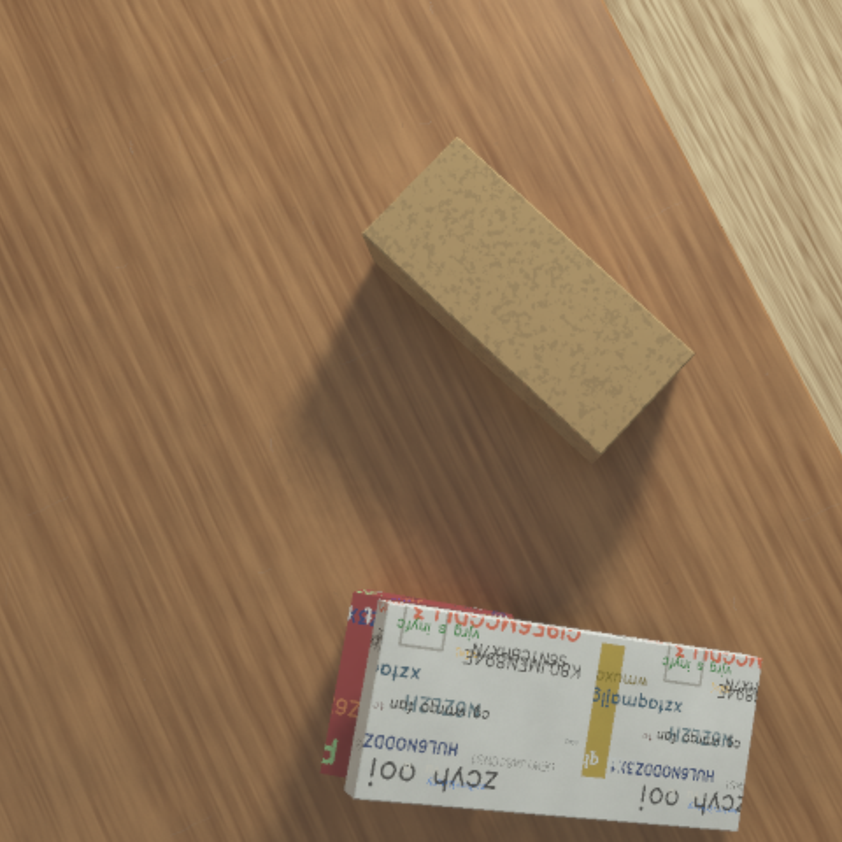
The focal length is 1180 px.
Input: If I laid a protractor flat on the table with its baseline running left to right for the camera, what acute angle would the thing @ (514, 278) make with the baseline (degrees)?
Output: 44
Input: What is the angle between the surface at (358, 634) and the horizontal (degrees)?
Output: 0
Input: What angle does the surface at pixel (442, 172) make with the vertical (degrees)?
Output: 90
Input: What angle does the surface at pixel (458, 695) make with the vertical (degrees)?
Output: 67
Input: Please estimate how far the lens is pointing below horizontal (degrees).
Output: 82
